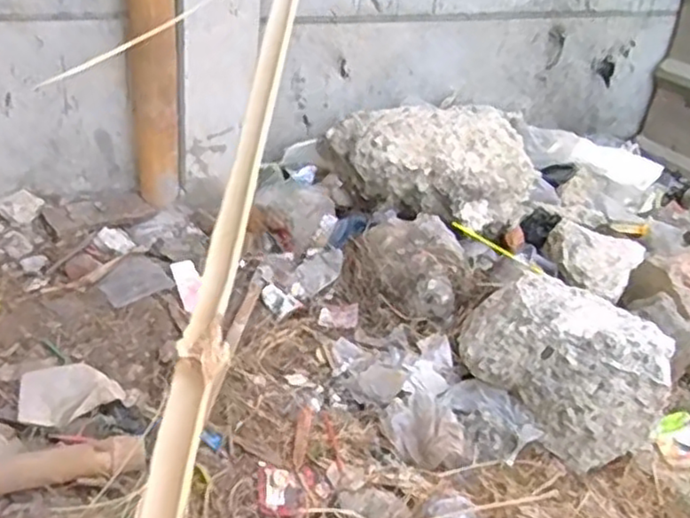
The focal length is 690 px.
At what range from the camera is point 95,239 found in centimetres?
142.7

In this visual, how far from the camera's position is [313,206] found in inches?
58.99

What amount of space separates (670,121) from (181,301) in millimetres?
1517

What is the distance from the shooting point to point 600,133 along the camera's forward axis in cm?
207.6

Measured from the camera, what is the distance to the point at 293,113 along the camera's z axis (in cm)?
167.6

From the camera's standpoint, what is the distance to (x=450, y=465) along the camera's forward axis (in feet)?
3.41

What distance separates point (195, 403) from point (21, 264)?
120.0cm

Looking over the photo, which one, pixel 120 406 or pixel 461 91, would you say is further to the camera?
pixel 461 91

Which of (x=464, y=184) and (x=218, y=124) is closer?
(x=464, y=184)

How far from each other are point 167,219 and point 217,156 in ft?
0.61

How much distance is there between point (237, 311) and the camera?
130.9 centimetres

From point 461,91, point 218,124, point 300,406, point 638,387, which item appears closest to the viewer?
point 638,387

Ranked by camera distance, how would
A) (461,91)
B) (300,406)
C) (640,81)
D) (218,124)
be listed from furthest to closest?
(640,81) → (461,91) → (218,124) → (300,406)

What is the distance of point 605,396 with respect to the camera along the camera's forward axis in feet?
3.36

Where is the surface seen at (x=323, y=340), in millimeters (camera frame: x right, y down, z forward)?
(-40, 150, 1272)

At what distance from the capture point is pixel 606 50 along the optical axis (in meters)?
1.92

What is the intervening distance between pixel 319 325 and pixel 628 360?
1.804 ft

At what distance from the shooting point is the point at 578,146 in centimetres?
178.2

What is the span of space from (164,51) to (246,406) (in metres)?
0.73

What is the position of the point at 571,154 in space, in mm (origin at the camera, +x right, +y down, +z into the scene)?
(579, -266, 1760)

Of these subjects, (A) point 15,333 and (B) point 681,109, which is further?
(B) point 681,109

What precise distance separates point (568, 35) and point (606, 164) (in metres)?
0.38

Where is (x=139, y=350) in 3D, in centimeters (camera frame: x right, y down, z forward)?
(-36.3, 16.3, 122.0)
